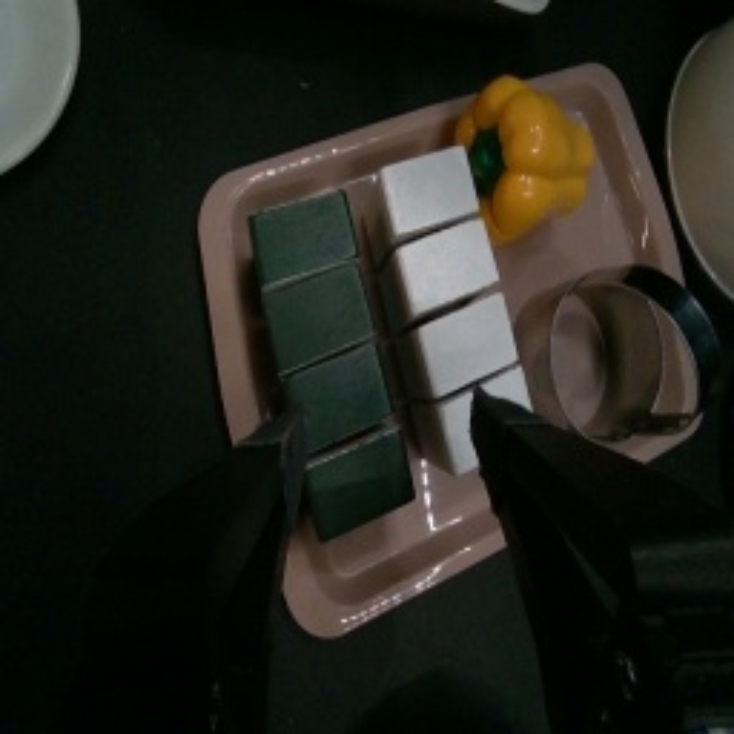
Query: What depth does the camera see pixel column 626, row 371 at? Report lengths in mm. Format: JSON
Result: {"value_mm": 191}
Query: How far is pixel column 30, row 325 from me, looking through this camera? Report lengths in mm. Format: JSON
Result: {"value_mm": 162}
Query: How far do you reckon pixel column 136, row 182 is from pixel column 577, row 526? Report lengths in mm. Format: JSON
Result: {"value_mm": 174}
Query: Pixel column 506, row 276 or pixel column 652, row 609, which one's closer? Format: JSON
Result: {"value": "pixel column 652, row 609"}
